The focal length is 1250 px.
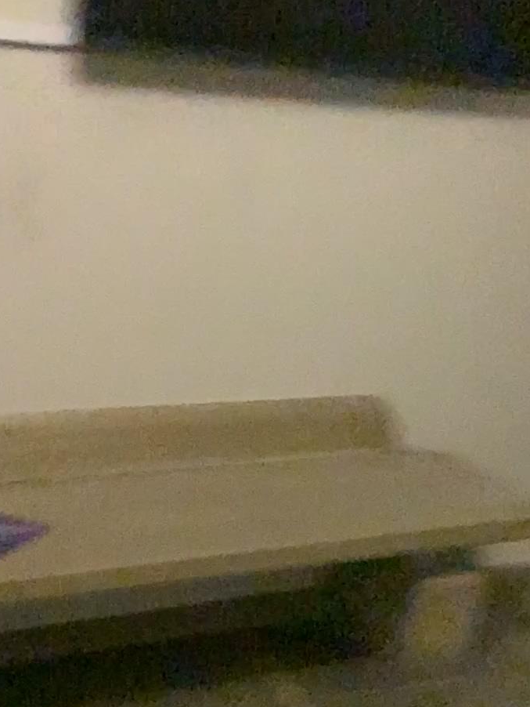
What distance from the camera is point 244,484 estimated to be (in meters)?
2.91

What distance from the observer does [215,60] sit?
282 centimetres

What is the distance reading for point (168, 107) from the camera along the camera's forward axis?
9.35 ft

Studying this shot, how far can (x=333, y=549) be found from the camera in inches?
105

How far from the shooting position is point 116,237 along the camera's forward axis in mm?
2868

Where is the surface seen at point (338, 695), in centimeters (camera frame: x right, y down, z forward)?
(17, 80, 289)

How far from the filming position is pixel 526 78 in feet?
10.4

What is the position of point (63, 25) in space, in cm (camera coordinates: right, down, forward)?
(-42, -68, 267)

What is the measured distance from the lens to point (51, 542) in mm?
2542

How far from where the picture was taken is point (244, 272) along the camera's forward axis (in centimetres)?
304

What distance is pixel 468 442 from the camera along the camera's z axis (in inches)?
137
